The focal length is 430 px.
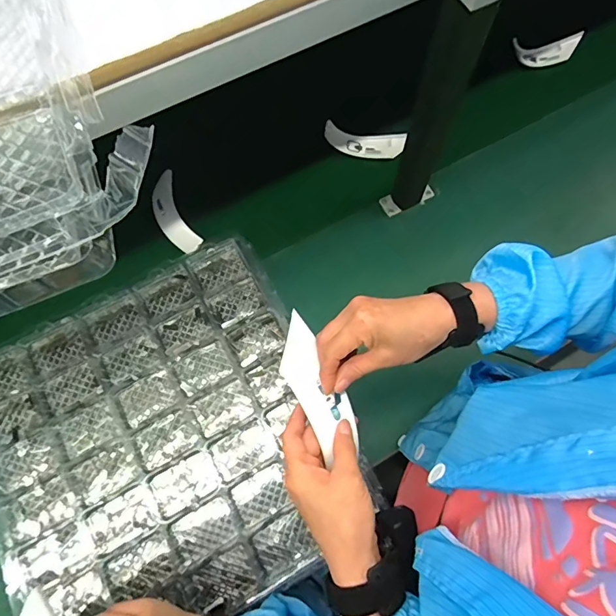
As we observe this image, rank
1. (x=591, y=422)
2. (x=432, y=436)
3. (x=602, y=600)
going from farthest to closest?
(x=432, y=436), (x=591, y=422), (x=602, y=600)

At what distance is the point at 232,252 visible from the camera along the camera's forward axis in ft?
2.468

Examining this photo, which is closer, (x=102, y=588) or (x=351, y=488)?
(x=351, y=488)

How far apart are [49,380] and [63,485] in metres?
0.160

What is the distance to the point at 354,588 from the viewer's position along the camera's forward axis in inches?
13.11

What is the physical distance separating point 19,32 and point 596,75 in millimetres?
1331

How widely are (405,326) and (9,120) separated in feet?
1.080

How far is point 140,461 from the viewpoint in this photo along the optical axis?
2.207 feet

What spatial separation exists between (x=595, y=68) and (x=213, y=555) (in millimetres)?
1394

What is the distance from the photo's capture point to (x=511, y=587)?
0.229 m

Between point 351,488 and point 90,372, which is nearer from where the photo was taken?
point 351,488

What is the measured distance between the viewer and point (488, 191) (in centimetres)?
80.2

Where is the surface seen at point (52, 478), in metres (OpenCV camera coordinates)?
(-0.373, 0.249, 0.665)

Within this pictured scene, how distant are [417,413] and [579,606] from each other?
2.085 feet

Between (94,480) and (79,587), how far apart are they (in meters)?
0.135

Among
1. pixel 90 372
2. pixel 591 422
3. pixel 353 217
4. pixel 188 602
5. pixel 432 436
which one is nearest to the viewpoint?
pixel 591 422

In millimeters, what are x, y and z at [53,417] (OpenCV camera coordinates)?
(-389, 166, 690)

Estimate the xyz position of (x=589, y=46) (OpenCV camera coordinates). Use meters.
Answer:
(0.707, -0.656, 1.002)

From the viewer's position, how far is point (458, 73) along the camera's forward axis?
20.14 inches

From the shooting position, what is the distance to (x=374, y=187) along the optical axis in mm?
804

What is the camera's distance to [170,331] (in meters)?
0.720

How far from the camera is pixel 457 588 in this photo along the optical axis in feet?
0.829

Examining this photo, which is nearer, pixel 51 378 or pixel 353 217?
pixel 51 378
